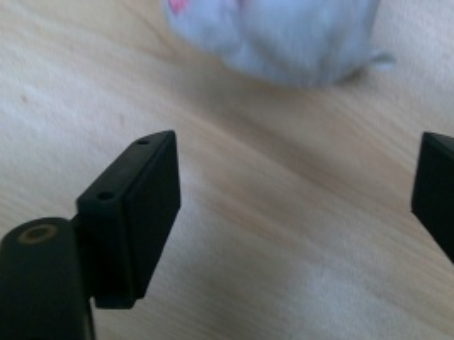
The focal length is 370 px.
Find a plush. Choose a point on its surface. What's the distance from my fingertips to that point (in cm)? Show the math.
Where the fingertips would meet: at (295, 164), depth ≈ 11.2 cm
Plush: at (271, 0), depth ≈ 7.4 cm
Forward = object depth - fingertip depth = 7.4 - 11.2 = -3.8 cm
Right of the fingertips ≈ -0.8 cm
Down from the fingertips ≈ -3.5 cm
Total distance = √(forward² + right² + down²) = √((-3.8)² + (-0.8)² + (-3.5)²) = 5.2 cm
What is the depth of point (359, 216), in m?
0.138
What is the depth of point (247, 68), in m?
0.102
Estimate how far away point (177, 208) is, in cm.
10.1
